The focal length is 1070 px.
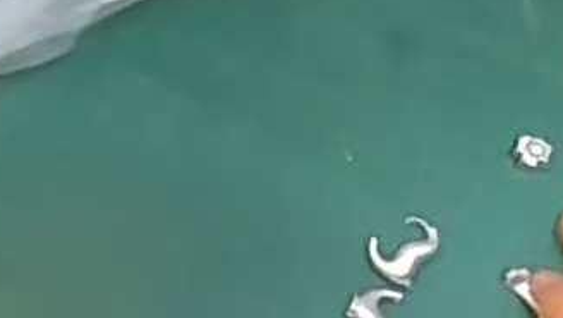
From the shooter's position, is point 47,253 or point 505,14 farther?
point 505,14

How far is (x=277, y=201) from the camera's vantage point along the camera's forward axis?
0.300m

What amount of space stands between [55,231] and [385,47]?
0.356 feet

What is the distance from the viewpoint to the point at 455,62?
0.315m

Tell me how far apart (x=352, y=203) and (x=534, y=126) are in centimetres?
5.8

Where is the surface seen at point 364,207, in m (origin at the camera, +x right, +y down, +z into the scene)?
(0.023, 0.013, 0.299)

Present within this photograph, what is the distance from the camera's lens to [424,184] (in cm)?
30.2

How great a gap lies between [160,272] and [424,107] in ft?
0.291

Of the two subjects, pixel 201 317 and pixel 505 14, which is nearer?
pixel 201 317

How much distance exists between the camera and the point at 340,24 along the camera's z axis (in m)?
0.317

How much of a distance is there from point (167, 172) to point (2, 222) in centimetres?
4.8

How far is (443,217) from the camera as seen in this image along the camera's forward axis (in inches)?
11.81

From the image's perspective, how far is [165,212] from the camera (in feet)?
0.978

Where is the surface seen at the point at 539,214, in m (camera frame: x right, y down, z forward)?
(0.071, 0.015, 0.303)

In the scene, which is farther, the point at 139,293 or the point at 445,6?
the point at 445,6

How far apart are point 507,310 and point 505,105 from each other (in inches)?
2.33

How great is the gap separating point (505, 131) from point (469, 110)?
12 millimetres

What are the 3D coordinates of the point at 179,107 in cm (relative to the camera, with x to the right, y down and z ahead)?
(-2.9, -1.5, 30.6)

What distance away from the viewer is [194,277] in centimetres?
29.3

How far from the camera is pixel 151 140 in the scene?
303 millimetres

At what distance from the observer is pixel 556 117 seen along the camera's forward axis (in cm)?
31.2
